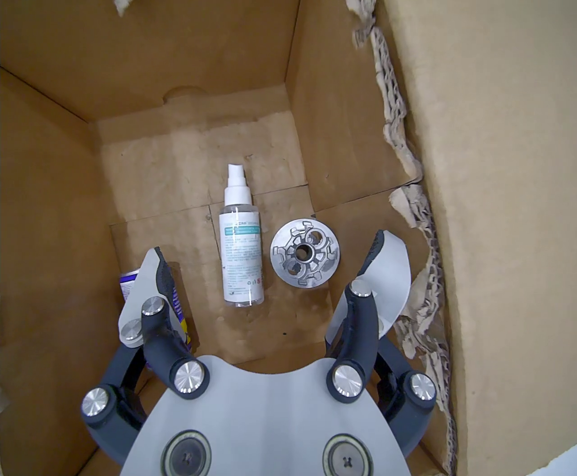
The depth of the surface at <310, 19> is 0.129 m.
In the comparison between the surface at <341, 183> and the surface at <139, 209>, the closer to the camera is the surface at <341, 183>.
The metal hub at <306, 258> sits 0.184 m from the camera.
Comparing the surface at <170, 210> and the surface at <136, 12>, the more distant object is the surface at <170, 210>.
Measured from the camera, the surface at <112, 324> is 0.207 m away.
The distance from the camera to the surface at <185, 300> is 0.234 m.
